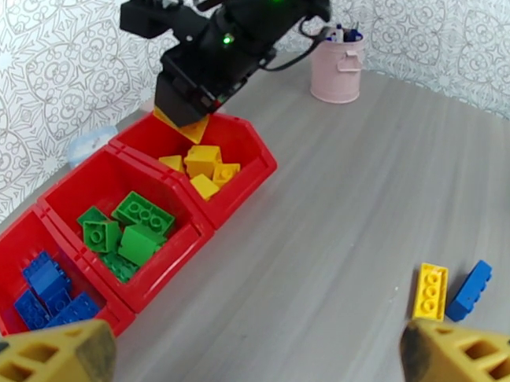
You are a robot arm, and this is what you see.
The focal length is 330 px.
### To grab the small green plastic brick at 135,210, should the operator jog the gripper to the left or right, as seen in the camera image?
left

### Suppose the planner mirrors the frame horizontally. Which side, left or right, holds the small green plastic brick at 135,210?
right

